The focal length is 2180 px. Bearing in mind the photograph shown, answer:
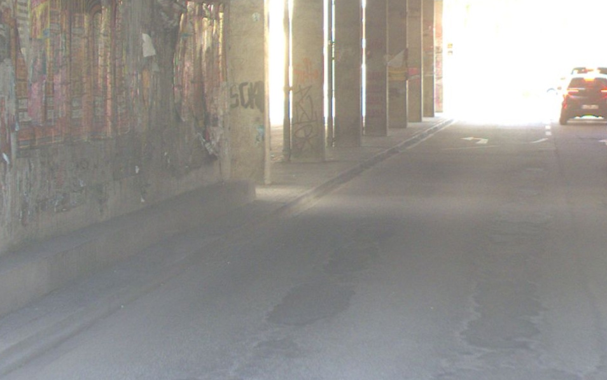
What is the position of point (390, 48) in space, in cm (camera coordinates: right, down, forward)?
(195, -314, 4878)

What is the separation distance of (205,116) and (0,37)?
315 inches

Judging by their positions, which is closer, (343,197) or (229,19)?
(229,19)

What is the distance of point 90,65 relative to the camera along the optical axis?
16.0 metres

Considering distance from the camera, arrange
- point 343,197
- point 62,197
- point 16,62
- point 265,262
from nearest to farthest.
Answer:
point 16,62
point 62,197
point 265,262
point 343,197

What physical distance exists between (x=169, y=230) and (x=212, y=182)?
3.88 metres

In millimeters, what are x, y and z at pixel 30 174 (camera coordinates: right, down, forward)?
(-1763, -103, 14201)

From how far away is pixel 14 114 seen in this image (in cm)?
1379

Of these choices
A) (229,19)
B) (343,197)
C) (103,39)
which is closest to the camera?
(103,39)

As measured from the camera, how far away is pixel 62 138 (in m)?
15.0

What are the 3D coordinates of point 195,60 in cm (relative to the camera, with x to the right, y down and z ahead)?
(-102, -122, 2072)

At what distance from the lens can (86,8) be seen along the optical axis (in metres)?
15.9

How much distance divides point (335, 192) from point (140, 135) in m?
9.75

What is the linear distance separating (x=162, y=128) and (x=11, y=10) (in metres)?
5.33

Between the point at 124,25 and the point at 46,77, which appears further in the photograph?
the point at 124,25

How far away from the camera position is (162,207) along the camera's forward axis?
19.0 metres

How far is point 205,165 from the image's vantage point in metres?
21.3

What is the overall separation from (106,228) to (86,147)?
95 centimetres

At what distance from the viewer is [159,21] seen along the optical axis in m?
18.9

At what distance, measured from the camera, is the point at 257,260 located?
1838 cm

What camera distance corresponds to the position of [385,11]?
48.7m

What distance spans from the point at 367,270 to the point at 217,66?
17.2 feet

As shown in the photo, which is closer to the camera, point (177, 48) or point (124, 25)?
point (124, 25)
